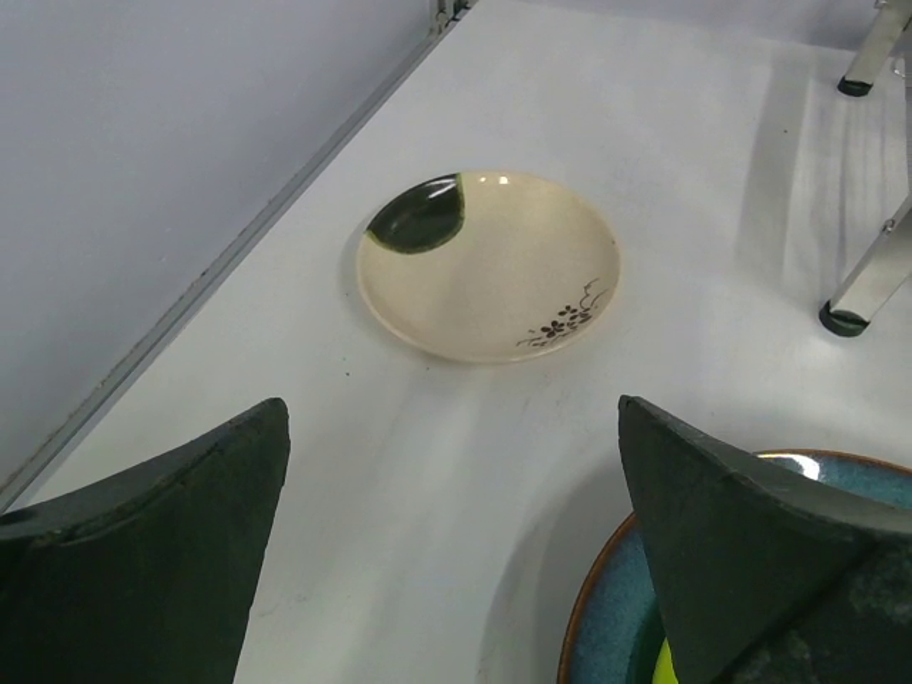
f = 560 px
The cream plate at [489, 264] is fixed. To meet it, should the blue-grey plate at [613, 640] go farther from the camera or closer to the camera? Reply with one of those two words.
farther
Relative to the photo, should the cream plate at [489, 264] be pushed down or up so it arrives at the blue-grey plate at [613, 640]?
down
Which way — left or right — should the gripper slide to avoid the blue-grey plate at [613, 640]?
left
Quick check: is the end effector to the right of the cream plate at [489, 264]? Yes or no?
no
